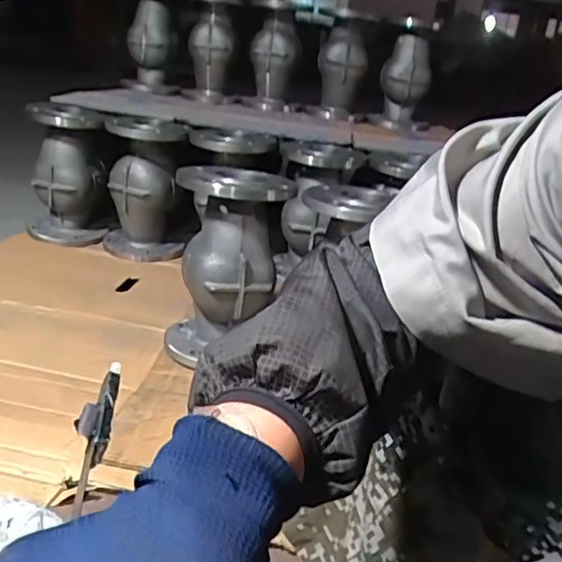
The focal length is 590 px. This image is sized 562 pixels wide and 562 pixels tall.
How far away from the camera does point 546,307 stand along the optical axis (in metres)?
0.30

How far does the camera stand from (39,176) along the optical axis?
122.0 cm

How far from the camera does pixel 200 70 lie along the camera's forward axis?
160.1 cm

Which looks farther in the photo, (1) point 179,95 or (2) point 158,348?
(1) point 179,95

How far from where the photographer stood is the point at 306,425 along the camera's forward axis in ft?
0.84

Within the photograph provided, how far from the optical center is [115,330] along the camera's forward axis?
3.219ft

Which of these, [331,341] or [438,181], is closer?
[331,341]

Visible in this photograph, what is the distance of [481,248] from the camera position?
29.3 cm

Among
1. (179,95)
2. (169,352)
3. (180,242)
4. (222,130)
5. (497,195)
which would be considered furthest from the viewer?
(179,95)

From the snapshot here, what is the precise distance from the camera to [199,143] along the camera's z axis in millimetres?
1145

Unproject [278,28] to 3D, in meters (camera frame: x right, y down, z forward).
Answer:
(-0.006, -0.640, 1.484)

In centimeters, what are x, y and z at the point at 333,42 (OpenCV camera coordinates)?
(12.6, -57.5, 141.2)

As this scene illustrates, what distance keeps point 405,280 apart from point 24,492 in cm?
50.9

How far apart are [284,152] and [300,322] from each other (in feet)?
2.95

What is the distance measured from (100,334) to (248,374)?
74.2 centimetres

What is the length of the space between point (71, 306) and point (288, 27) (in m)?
0.94

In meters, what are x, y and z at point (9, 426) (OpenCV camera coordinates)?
(-0.318, 0.170, 0.685)

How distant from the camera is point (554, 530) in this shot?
0.38 metres

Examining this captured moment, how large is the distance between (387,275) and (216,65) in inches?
53.16

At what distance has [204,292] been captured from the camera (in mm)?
856

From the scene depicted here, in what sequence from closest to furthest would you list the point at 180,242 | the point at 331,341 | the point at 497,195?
the point at 331,341, the point at 497,195, the point at 180,242

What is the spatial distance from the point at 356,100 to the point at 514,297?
1.41m

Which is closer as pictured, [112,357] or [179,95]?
[112,357]
